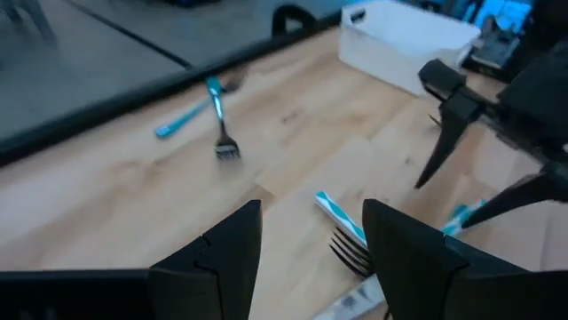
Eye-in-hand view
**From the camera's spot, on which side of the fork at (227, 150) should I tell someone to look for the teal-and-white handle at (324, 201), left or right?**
right

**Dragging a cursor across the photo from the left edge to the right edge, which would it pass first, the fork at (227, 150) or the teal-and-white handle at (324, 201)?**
the fork

